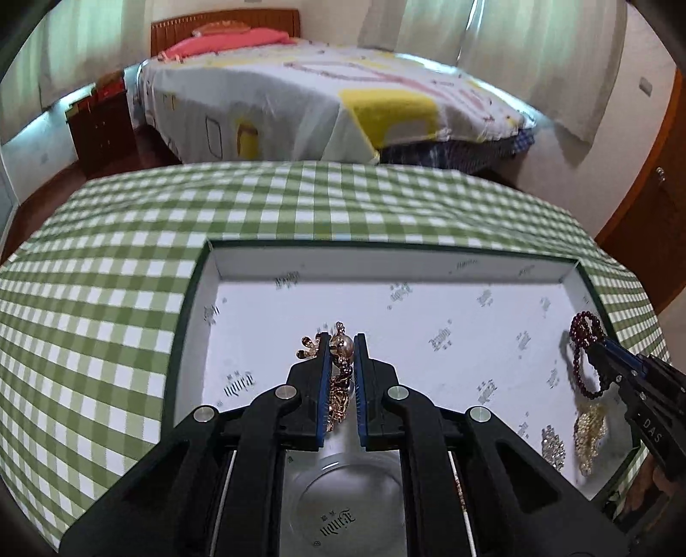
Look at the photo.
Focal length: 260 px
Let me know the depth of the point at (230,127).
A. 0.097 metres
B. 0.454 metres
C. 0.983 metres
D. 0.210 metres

B.

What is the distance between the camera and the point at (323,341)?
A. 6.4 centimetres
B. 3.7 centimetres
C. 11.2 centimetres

C.

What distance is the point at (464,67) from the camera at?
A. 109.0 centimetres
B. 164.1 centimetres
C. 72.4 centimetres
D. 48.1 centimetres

A.

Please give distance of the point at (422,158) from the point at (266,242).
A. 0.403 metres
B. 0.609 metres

A.

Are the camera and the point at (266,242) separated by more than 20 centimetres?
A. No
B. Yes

A.

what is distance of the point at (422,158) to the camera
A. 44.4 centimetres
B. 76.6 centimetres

A.

